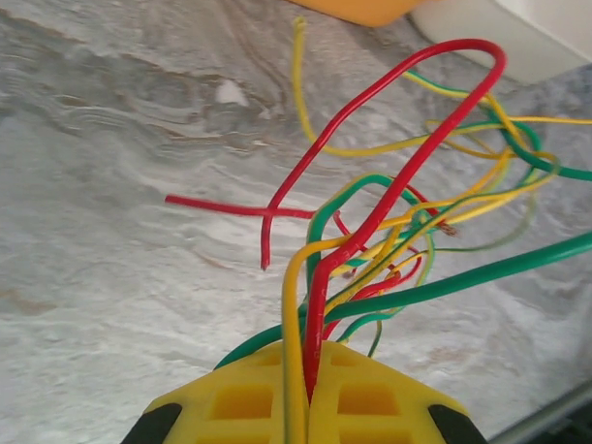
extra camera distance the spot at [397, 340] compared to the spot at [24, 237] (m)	0.11
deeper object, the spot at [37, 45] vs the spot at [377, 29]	spot at [377, 29]
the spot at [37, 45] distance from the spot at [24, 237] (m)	0.10
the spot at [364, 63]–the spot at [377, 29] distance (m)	0.04
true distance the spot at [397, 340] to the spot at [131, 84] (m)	0.26
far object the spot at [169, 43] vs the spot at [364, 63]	spot at [364, 63]
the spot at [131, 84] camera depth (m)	0.22
